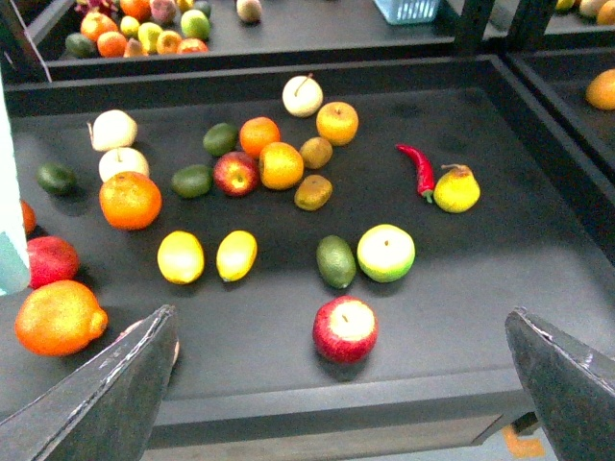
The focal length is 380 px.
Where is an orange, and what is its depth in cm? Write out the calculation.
Position in the image: (61, 316)
Edges: (37, 288), (78, 351)
Size in pixels = √((78 − 37)² + (351 − 288)²) = 75 px
Physical size ≈ 9.9 cm
Depth = focal length × physical size ÷ size in pixels = 380 × 9.9 ÷ 75 = 50.2 cm
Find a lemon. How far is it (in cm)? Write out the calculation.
Position in the image: (180, 252)
Edges: (181, 230), (181, 283)
Size in pixels = 283 − 230 = 53 px
Physical size ≈ 8.1 cm
Depth = focal length × physical size ÷ size in pixels = 380 × 8.1 ÷ 53 = 58.1 cm
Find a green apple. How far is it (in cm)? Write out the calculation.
Position in the image: (385, 249)
Edges: (365, 273), (406, 232)
Size in pixels = √((406 − 365)² + (273 − 232)²) = 58 px
Physical size ≈ 8.5 cm
Depth = focal length × physical size ÷ size in pixels = 380 × 8.5 ÷ 58 = 55.7 cm
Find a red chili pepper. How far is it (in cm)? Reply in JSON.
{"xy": [426, 184], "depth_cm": 69.6}
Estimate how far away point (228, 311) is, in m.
0.556
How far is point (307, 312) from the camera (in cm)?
55.2
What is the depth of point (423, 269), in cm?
59.5
